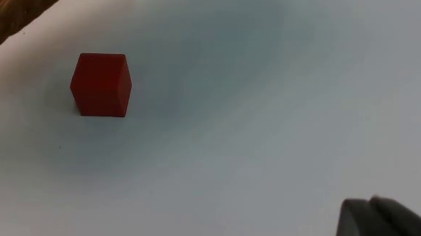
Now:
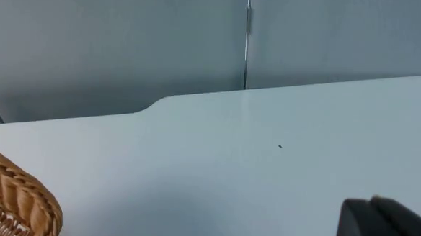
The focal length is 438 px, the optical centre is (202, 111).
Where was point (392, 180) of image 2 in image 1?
out of view
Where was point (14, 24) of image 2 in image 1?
out of view
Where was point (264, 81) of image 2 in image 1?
out of view
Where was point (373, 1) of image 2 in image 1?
out of view
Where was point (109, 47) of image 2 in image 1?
out of view
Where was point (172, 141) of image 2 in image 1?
out of view
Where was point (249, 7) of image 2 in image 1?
out of view
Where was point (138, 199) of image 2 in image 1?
out of view
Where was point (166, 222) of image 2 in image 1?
out of view
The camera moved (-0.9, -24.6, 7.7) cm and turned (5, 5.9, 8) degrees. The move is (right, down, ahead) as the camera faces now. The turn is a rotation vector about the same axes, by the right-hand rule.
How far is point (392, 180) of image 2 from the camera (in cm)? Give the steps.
Same point in image 1: out of view, so can't triangulate
Estimated depth ≈ 57.6 cm
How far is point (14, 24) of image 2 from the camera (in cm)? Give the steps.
Same point in image 1: out of view, so can't triangulate
Estimated depth ≈ 64.7 cm
